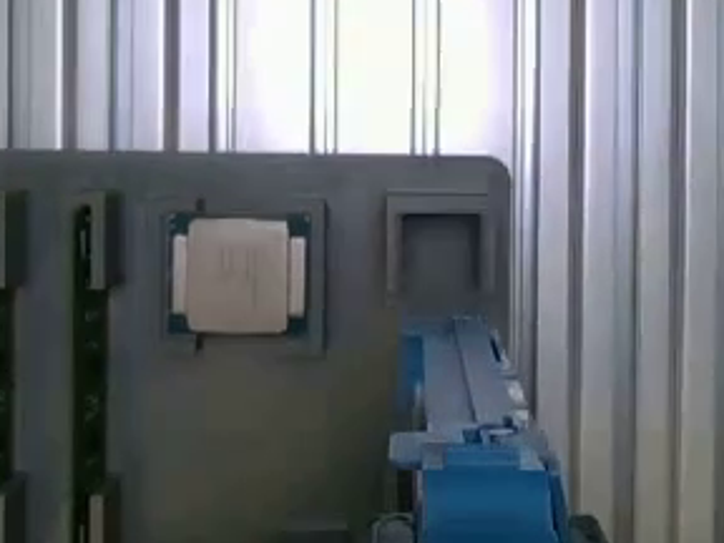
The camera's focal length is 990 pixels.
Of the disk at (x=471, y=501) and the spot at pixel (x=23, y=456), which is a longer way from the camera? spot at pixel (x=23, y=456)
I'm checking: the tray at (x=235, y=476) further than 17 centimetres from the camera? yes
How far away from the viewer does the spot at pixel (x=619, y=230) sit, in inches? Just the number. 15.1
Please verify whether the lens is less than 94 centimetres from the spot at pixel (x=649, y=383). yes
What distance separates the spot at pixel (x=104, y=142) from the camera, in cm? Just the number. 38.3
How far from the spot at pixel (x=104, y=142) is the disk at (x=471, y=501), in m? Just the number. 0.300
